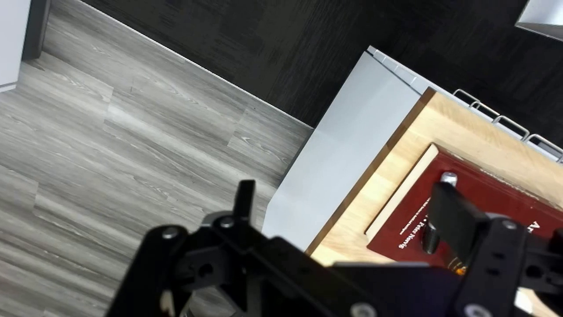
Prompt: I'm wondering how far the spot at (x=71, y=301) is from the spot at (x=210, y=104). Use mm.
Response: ~1654 mm

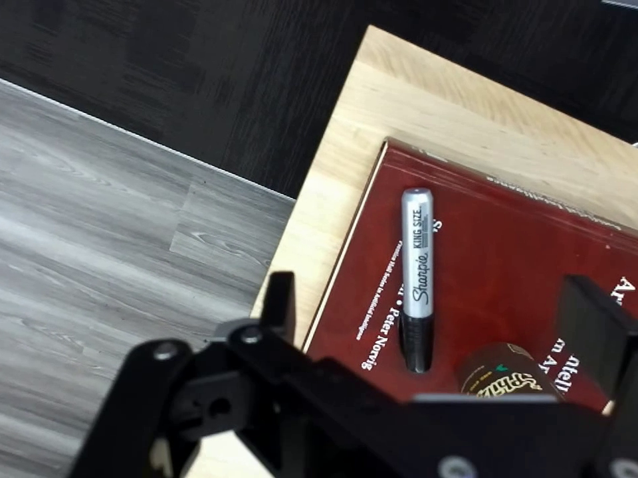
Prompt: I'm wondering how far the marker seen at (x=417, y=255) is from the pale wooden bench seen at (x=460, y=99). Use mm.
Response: ~119 mm

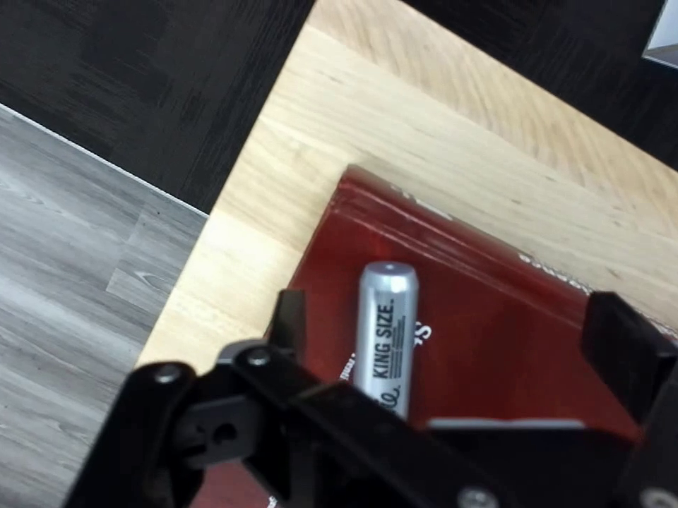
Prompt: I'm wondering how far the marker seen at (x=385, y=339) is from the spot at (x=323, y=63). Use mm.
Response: ~114 mm

